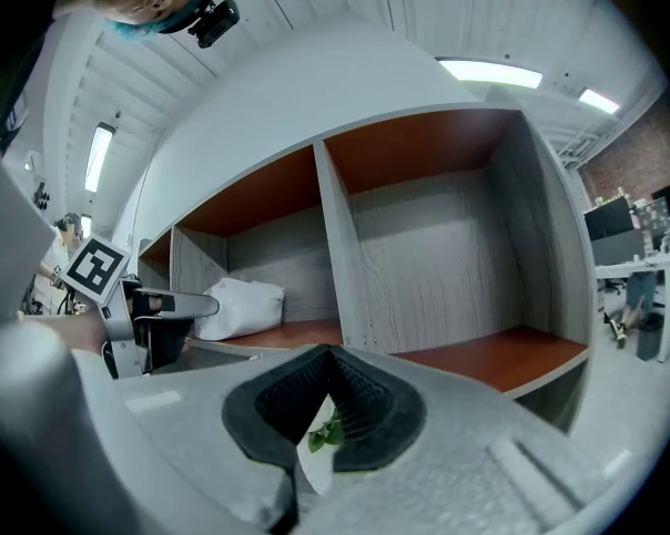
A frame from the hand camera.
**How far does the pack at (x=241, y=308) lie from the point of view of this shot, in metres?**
approx. 0.208 m

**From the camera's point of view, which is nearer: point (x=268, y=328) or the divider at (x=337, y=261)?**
the divider at (x=337, y=261)

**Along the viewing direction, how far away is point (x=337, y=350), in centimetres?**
approx. 9.9 cm

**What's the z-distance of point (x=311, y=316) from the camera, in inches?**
approx. 11.2 in

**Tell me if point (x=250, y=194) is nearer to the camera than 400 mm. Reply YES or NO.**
YES

